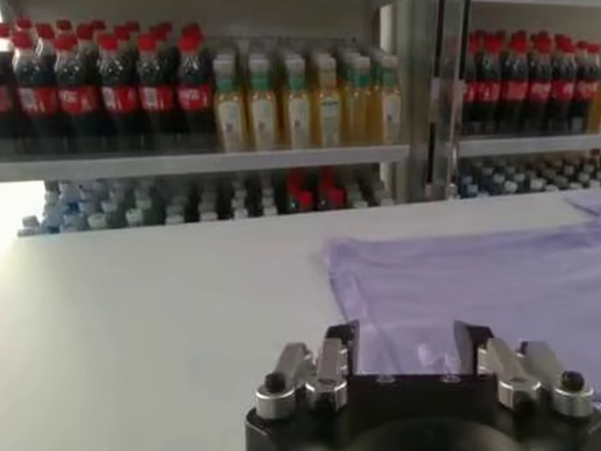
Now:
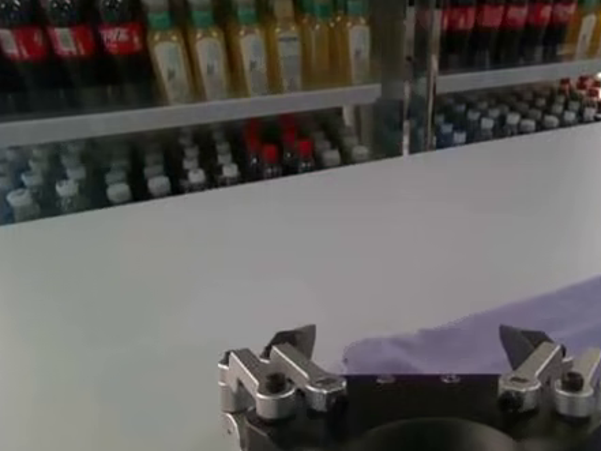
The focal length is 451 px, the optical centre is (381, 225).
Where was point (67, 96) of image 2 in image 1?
[146, 140]
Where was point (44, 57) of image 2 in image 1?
[133, 110]
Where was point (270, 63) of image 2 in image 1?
[313, 122]
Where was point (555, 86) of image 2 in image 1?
[586, 156]
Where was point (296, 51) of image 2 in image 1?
[336, 113]
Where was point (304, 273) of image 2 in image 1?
[287, 282]
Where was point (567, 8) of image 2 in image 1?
[590, 86]
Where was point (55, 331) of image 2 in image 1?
[102, 302]
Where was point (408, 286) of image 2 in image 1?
[362, 299]
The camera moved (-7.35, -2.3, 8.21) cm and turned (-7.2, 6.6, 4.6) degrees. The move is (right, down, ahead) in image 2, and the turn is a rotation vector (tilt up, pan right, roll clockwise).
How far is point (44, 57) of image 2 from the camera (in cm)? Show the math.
Match in image 1: (133, 110)
Lens distortion: small
With the camera's turn undone = (133, 110) rotated by (7.2, -6.6, -4.6) degrees = (36, 61)
Disparity in x = 36 - 44 = -8 px, too small to triangulate
Depth ~ 71.5 cm
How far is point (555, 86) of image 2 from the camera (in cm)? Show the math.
Match in image 1: (586, 156)
Lens distortion: small
With the camera's turn undone = (586, 156) rotated by (7.2, -6.6, -4.6) degrees = (523, 87)
Disparity in x = 523 - 555 = -32 px
Pixels from centre = 523 - 381 = 142 px
Depth = (focal length * move right - pixels from centre * move ahead) / disparity = (451 * (-7.35) - 142 * 8.21) / (-32) = (-3314.85 - 1165.82) / (-32) = -4480.67 / (-32) = 140.0 cm
